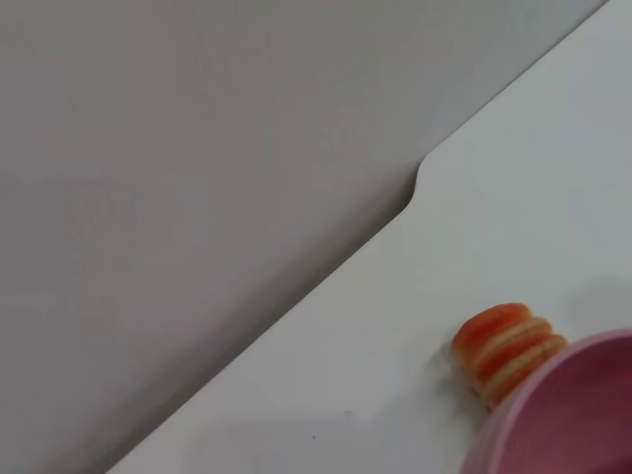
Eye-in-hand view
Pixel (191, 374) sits 409 mm from the camera.
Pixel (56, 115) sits 242 mm from the camera.
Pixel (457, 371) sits 365 mm from the camera.
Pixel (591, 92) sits 506 mm from the camera.
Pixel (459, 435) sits 341 mm from the camera.
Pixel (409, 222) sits 443 mm from the camera.
